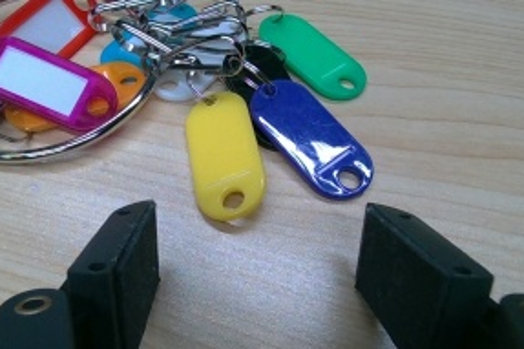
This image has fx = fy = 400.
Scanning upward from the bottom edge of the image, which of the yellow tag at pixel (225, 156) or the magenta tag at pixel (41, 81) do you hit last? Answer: the magenta tag
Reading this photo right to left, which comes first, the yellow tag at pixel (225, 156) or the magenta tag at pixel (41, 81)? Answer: the yellow tag
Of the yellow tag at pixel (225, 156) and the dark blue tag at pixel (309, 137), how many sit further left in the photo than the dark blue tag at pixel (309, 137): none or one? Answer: one
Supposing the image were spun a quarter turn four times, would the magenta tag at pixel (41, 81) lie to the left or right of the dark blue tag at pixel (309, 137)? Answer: left
